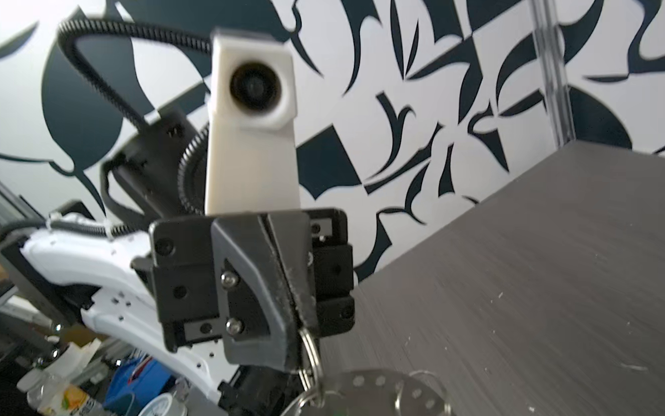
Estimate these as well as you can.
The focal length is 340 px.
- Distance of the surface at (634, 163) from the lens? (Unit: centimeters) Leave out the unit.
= 57.0
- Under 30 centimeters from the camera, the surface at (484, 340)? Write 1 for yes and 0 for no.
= 0
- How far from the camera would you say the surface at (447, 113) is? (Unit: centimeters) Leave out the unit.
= 73.1
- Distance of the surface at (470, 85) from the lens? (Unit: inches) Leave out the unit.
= 28.4
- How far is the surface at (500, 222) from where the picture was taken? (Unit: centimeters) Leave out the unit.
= 63.5
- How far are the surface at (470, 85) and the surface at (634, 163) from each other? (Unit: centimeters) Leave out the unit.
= 33.6
